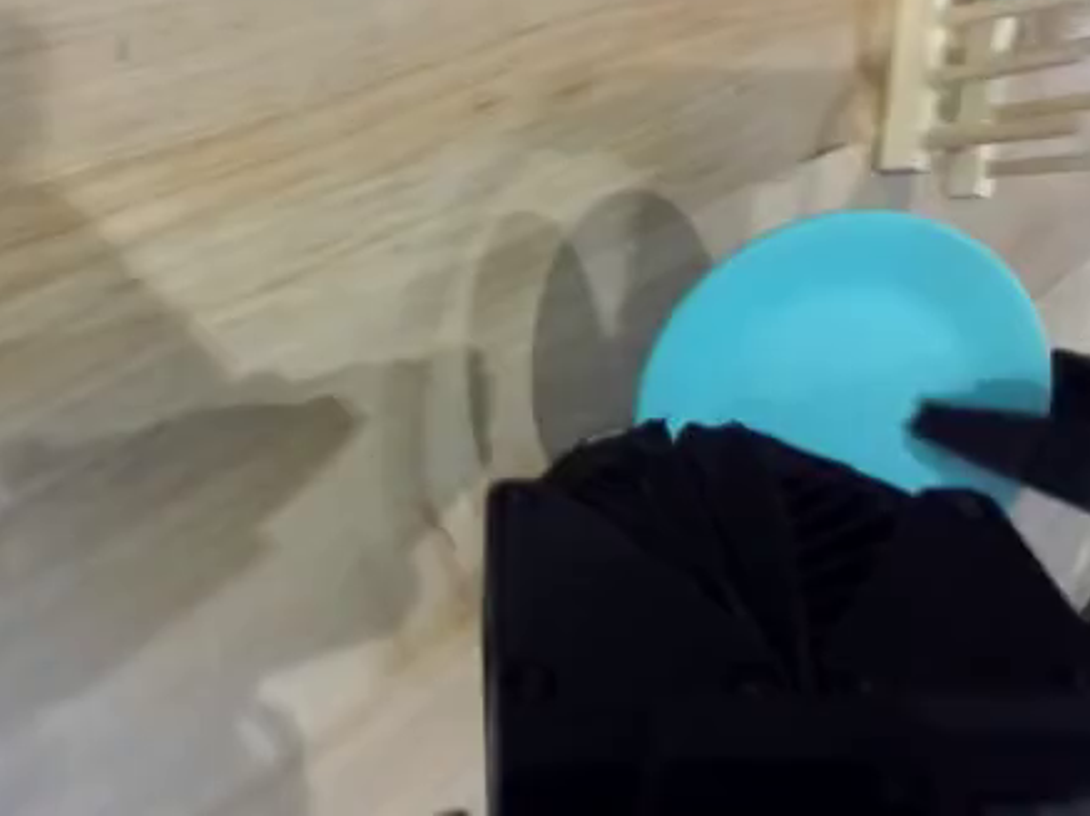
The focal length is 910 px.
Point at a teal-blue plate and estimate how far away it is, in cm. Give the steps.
Pixel: (862, 317)
Endpoints: (687, 294), (1048, 388)
Span in the image = √((1048 − 687)² + (388 − 294)²) = 373 px
Physical span ≈ 10.3 cm
Depth = focal length × physical span ÷ span in the image = 910 × 10.3 ÷ 373 = 25.1 cm
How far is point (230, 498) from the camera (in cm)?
22.4
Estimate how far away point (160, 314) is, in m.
0.207
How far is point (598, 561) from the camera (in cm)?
14.7
